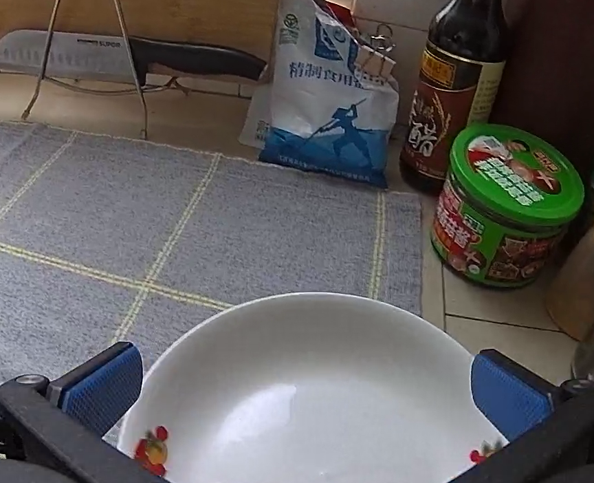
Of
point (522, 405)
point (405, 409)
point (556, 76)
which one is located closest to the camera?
point (522, 405)

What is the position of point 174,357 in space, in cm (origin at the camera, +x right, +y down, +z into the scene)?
(-6.0, 5.7, 24.2)

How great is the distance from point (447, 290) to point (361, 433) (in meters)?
0.140

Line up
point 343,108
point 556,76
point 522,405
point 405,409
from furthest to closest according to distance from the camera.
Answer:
point 343,108
point 556,76
point 405,409
point 522,405

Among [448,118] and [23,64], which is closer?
[448,118]

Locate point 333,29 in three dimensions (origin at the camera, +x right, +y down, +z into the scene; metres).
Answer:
(0.031, -0.182, 0.414)

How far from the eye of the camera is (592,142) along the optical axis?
1.247 ft

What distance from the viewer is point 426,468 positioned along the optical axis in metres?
0.236

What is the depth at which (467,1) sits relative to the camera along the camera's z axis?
34.0 centimetres

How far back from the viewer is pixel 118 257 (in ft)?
1.128

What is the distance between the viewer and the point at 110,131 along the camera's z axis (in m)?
0.463

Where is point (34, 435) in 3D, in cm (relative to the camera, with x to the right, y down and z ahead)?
(-4.2, 3.1, 7.0)

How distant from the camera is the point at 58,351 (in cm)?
28.1

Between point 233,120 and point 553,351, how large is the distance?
0.360 m

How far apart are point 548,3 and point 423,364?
28.3 cm

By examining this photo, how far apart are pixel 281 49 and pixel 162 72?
0.112 meters

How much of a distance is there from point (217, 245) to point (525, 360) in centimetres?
22.8

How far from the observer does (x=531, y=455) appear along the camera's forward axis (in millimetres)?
64

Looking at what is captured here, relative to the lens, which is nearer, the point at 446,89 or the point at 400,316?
the point at 400,316

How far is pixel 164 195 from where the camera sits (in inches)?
15.73

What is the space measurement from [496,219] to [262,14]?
0.269 metres

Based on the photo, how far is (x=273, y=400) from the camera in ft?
0.863

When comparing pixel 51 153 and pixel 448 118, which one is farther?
pixel 51 153
